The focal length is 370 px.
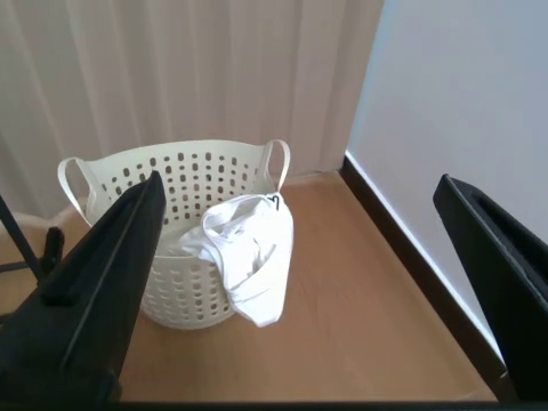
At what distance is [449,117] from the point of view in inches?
35.02

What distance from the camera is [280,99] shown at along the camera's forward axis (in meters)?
1.122

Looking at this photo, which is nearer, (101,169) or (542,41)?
(542,41)

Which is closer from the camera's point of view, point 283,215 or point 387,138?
point 283,215

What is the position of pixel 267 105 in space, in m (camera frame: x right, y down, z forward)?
(-0.017, -0.302, 1.123)

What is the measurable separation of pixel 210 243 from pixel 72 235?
65.3 centimetres

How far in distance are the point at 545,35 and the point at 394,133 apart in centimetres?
47.0

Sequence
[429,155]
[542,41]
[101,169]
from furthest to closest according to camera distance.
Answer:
[429,155] > [101,169] > [542,41]

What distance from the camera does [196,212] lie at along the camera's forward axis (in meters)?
1.084

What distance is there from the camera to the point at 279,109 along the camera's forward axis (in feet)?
3.753

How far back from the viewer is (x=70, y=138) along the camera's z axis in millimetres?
1037

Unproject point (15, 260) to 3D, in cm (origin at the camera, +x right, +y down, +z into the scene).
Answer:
(-72.9, 15.6, 104.2)

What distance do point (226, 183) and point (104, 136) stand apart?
1.190 feet

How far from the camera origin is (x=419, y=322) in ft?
3.218

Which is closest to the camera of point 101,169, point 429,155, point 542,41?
point 542,41

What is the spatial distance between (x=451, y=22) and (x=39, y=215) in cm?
121.9

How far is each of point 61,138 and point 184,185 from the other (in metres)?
0.380

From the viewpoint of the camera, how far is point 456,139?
2.902 ft

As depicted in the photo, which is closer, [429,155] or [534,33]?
[534,33]

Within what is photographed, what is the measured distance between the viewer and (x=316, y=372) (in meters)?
0.864

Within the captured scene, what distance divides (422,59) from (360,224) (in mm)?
538

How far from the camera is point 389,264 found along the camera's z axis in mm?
1123

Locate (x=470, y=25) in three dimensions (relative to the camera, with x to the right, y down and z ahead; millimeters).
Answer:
(422, -385, 787)
